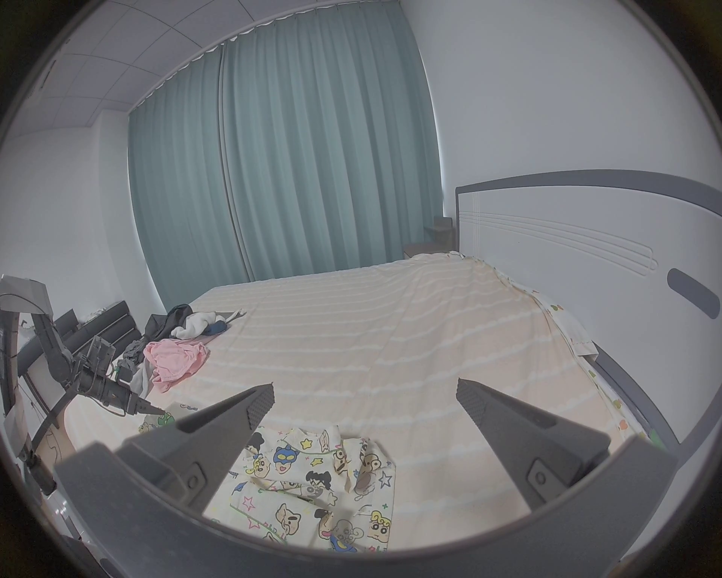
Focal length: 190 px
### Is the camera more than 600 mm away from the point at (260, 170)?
yes

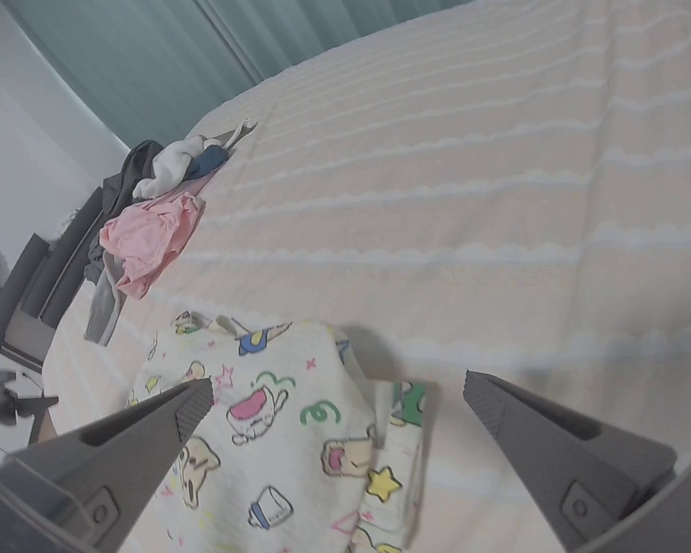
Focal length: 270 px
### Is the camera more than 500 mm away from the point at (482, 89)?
no

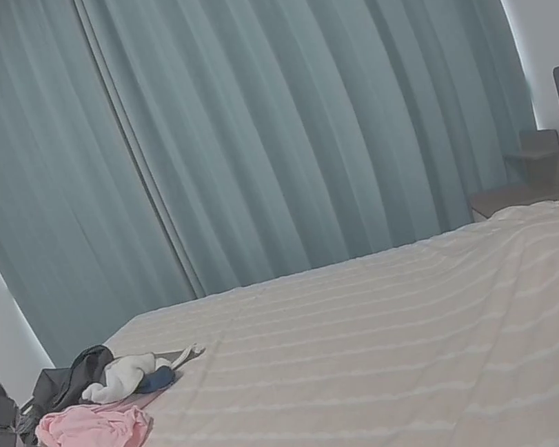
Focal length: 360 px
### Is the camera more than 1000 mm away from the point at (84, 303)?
yes

